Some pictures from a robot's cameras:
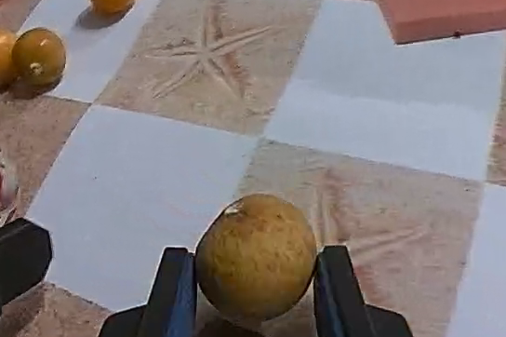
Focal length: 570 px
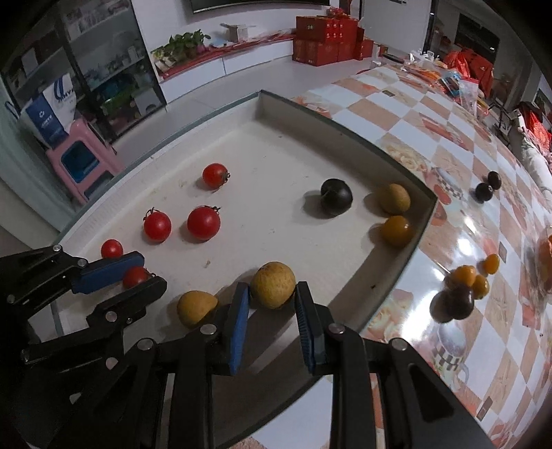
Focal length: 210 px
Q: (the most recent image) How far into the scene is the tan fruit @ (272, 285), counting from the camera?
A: 109 millimetres.
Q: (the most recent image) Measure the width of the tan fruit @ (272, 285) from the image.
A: 23 millimetres.
